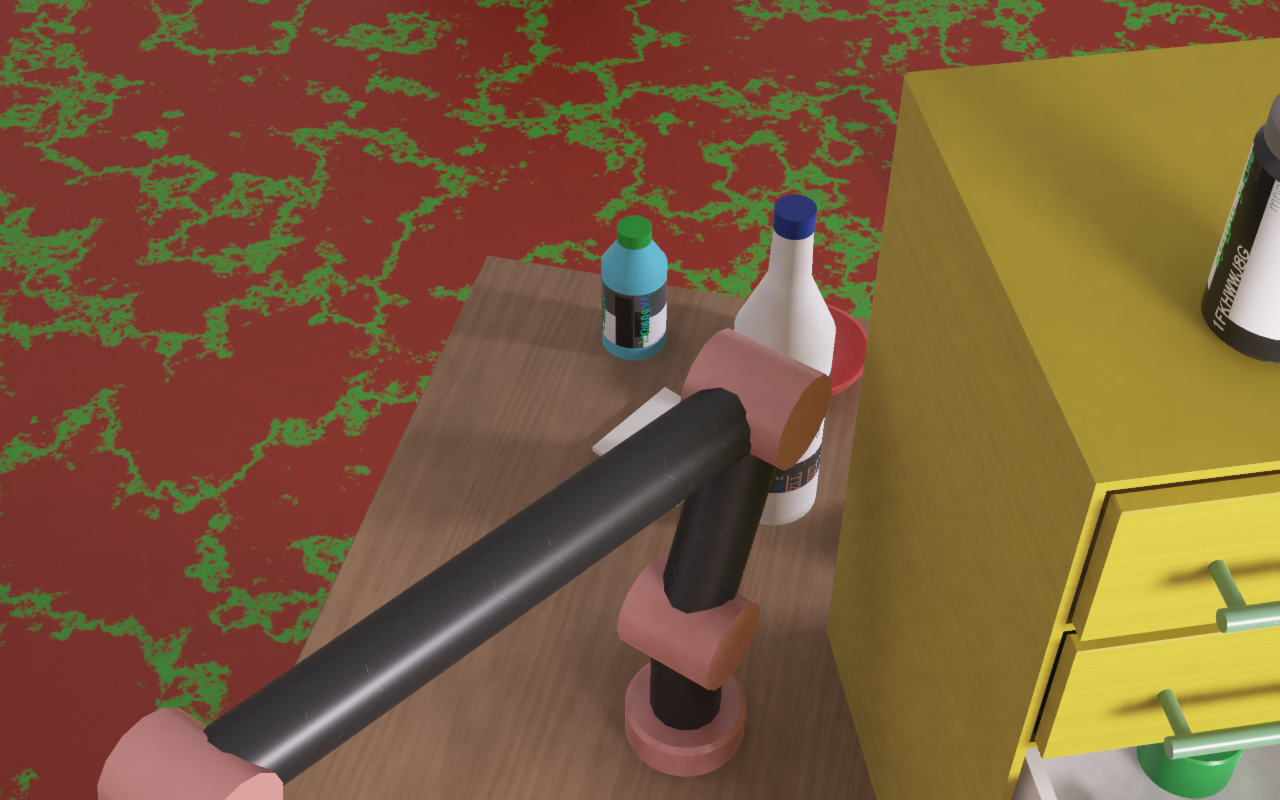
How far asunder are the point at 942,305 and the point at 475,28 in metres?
2.533

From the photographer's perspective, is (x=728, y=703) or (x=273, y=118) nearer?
(x=728, y=703)

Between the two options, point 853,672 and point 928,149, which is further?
point 853,672

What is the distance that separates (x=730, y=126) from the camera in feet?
10.128

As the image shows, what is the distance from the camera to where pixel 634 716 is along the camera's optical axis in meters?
1.206

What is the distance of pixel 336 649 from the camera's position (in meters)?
0.944

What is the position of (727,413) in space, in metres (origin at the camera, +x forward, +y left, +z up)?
(1.039, -0.054, -0.008)

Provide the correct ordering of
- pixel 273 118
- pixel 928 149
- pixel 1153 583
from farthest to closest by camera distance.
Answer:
pixel 273 118, pixel 928 149, pixel 1153 583

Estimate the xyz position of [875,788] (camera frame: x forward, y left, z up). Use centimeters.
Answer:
(119.8, -16.7, -27.6)

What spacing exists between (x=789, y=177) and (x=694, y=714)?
6.280 ft

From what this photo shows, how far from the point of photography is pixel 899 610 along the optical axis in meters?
1.076

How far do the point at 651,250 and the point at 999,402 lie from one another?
643mm

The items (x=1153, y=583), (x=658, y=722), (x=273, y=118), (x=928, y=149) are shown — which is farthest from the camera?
(x=273, y=118)

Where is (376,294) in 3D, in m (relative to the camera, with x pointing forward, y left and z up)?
(2.763, 0.431, 0.173)

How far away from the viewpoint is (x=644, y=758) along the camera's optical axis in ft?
3.973

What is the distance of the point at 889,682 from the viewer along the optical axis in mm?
1123

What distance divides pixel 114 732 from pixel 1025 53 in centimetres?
209.4

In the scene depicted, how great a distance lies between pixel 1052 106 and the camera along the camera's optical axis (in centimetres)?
91.6

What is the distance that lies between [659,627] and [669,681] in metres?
0.058

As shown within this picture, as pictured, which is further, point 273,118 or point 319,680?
point 273,118

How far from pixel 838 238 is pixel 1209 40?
97.7cm

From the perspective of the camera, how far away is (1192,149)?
890mm

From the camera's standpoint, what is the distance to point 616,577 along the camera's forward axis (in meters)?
1.338
